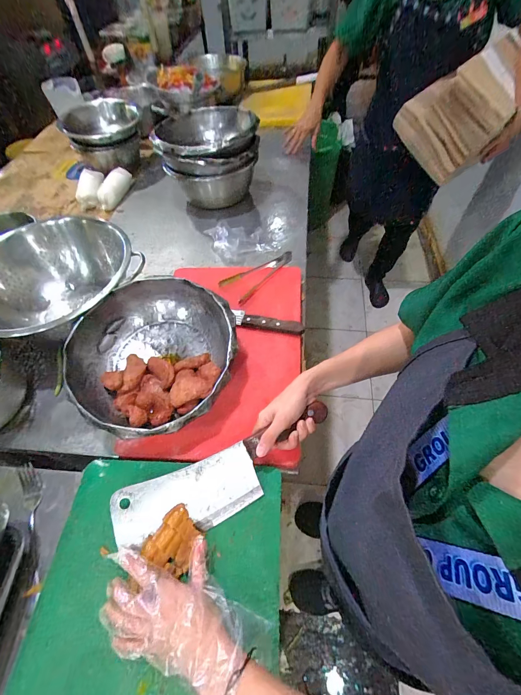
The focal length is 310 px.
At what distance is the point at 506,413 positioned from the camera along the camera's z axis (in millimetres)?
152

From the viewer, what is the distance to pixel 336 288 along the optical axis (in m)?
2.051

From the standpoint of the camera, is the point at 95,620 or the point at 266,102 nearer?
the point at 95,620

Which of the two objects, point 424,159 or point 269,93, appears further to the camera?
point 269,93

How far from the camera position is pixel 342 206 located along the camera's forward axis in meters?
2.312

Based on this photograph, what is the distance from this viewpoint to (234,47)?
1.622m

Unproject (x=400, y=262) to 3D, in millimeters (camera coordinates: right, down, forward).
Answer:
(910, -549, 1999)

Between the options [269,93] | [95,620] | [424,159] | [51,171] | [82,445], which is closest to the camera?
[95,620]

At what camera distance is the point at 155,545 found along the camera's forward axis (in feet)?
1.291

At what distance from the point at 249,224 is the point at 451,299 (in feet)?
2.358

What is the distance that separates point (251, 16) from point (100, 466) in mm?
2031

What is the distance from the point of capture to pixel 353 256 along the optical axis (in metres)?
2.053

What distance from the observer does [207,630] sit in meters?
0.313

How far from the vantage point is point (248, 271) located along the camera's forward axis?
0.727 metres

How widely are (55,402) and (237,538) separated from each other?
0.430 metres

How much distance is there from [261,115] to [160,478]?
70.32 inches

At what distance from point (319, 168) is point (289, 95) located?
46.1 cm

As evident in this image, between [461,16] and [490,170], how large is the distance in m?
0.865

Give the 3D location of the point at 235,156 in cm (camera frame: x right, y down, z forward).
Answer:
(-6.6, -49.7, 80.1)

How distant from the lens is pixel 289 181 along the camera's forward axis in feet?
3.463

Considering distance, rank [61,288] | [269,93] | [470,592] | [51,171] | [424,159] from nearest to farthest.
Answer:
[470,592] → [61,288] → [51,171] → [424,159] → [269,93]

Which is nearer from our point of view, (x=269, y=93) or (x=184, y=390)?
(x=184, y=390)

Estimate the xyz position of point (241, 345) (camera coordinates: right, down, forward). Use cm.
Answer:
(-3.9, -0.4, 61.4)
